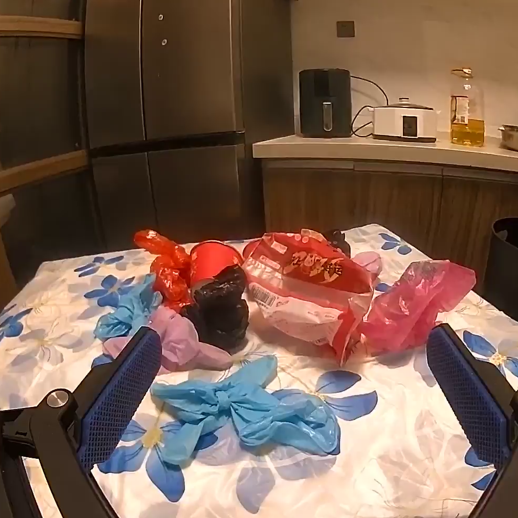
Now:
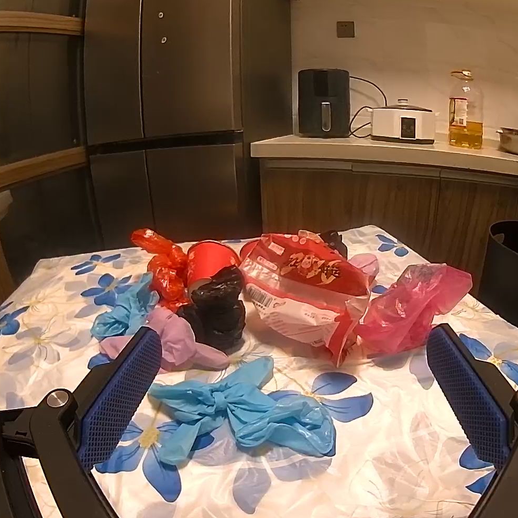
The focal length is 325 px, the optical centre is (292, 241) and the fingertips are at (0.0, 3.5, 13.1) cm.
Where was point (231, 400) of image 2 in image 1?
[234, 400]
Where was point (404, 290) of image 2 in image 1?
[407, 287]
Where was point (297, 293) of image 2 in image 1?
[300, 292]
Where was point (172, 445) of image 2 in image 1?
[175, 445]
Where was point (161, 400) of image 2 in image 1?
[164, 400]
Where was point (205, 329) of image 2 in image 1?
[208, 328]
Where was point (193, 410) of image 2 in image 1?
[196, 409]
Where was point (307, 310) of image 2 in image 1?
[310, 309]
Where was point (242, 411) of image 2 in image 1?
[246, 411]
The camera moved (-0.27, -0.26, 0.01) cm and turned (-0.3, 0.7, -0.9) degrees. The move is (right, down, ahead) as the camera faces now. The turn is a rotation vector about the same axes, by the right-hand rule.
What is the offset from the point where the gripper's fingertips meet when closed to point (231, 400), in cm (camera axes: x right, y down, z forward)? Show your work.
Same point in image 1: (234, 400)
Lens distortion: too large to triangulate
Depth by eye ≈ 23.9 cm
Right of the camera ≈ -5.0 cm
Down from the camera ≈ 13.1 cm
Offset = (right, down, depth) - fingertips = (-5.0, 13.1, 23.9) - (0.0, 3.5, 13.1) = (-5.0, 9.6, 10.8) cm
If I closed now, would that point be between the fingertips? no
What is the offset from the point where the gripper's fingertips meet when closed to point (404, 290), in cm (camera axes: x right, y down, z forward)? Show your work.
Same point in image 1: (407, 287)
Lens distortion: small
Without the rotation = (407, 287) rotated by (0.3, -0.7, 0.9) degrees = (402, 287)
Shift in y = 287 - 290 = -3 px, too small to triangulate
Depth by eye ≈ 30.9 cm
Right of the camera ≈ 11.2 cm
Down from the camera ≈ 4.9 cm
Offset = (right, down, depth) - fingertips = (11.2, 4.9, 30.9) - (0.0, 3.5, 13.1) = (11.2, 1.4, 17.8) cm
If I closed now, would that point be between the fingertips? no
